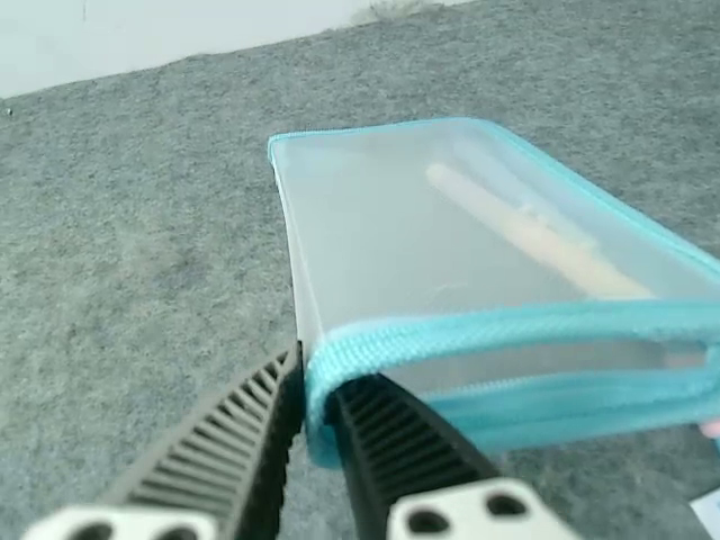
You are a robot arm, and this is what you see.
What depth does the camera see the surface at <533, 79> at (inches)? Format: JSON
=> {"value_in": 11}
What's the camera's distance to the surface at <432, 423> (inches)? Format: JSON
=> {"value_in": 4}
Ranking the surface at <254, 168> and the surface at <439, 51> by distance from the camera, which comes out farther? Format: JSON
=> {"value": "surface at <439, 51>"}
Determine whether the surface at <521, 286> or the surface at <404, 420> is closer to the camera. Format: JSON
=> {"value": "surface at <404, 420>"}
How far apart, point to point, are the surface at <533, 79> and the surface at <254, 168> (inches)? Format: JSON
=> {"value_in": 6}
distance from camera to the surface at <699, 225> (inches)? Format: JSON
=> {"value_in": 8}
